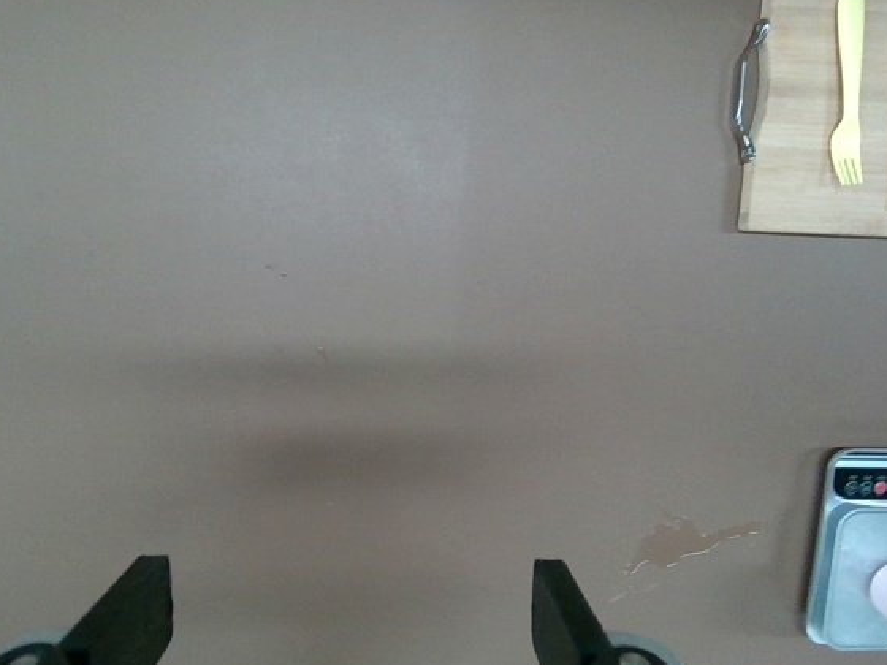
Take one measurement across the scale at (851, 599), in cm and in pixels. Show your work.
Real size: about 20.0 cm
Opposite edges: (850, 448), (850, 649)
Size in the image = 649 - 448 = 201 px
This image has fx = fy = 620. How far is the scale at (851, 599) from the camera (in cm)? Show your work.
Distance from the camera = focal length * real size / size in the image = 620 * 20.0 / 201 = 61.7 cm
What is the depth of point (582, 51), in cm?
51.2
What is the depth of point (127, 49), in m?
0.49
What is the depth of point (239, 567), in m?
0.57
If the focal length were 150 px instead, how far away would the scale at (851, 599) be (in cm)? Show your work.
Distance from the camera = focal length * real size / size in the image = 150 * 20.0 / 201 = 14.9 cm
